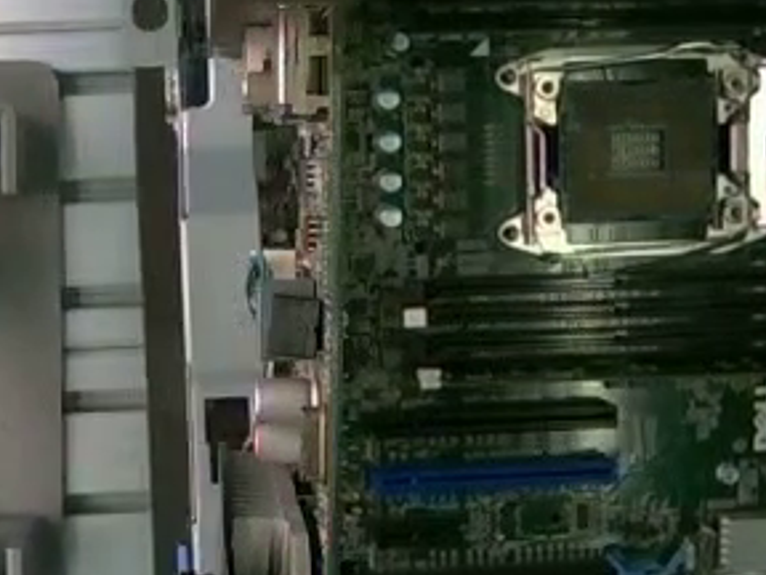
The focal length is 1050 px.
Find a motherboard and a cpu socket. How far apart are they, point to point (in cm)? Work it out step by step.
Motherboard: at (652, 232), depth ≈ 38.1 cm
Cpu socket: at (637, 131), depth ≈ 37.7 cm
Gap across the image ≈ 3.7 cm
Depth gap = 38.1 - 37.7 = 0.4 cm
Total distance = sqrt(gap across the image^2 + depth gap^2) = sqrt(3.7^2 + 0.4^2) = 3.7 cm
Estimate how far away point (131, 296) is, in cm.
39.7
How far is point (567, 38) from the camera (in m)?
0.37
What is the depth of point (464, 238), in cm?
37.9
